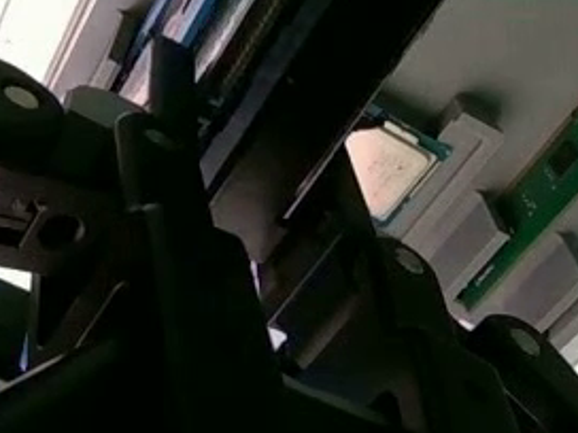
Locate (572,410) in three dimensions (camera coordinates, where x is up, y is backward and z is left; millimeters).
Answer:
(-25, -117, -36)

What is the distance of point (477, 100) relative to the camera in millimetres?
286

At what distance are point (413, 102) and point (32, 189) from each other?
7.89 inches

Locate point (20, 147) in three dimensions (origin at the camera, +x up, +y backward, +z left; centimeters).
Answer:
(0.8, -9.9, 3.3)

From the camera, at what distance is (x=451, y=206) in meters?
0.304

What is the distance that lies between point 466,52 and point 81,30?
4.92 inches

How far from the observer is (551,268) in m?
0.316

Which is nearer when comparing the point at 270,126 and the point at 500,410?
the point at 500,410

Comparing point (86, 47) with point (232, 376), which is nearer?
point (232, 376)

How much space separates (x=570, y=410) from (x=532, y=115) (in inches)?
7.40

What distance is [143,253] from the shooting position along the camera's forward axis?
92 millimetres

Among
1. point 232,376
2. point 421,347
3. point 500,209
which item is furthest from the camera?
point 500,209

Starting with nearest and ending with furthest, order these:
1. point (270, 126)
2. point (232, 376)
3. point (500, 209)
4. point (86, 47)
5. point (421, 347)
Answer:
point (232, 376)
point (421, 347)
point (270, 126)
point (86, 47)
point (500, 209)

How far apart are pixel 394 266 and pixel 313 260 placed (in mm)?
15

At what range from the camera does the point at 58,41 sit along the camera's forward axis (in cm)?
27.6

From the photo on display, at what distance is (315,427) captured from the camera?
0.293 ft

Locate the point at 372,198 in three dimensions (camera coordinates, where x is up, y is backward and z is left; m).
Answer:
(0.006, -0.292, -0.027)

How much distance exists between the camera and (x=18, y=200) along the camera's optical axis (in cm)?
10.2

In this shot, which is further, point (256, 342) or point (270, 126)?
point (270, 126)

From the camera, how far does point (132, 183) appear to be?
0.101 metres

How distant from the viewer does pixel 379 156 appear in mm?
283

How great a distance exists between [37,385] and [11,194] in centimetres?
3.1
